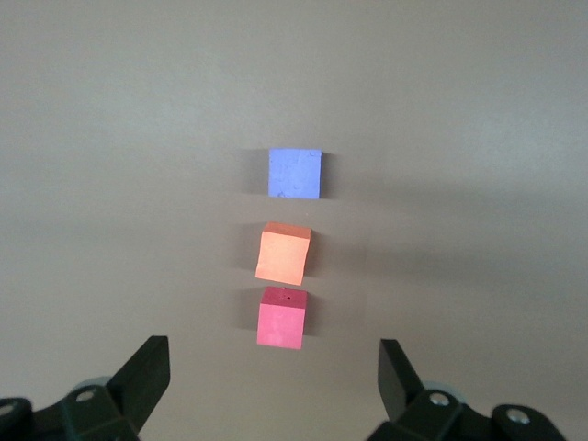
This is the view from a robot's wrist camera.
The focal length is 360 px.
Query: Give your best guess for how wide the blue-purple cube at pixel [295, 167] is. Report lengths in cm. Round it.
Result: 6 centimeters
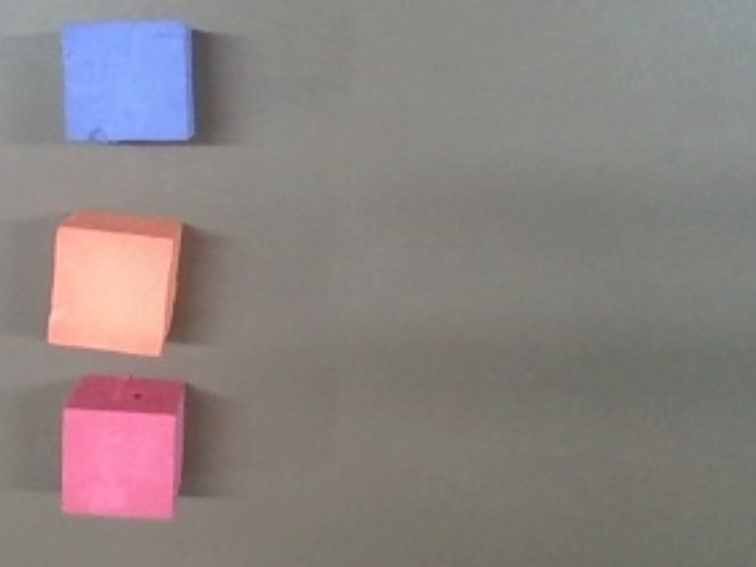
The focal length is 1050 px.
Query: Give your best guess for how wide the pinkish-red cube at pixel [122, 452] is. Report lengths in cm. Round it.
Result: 6 centimeters
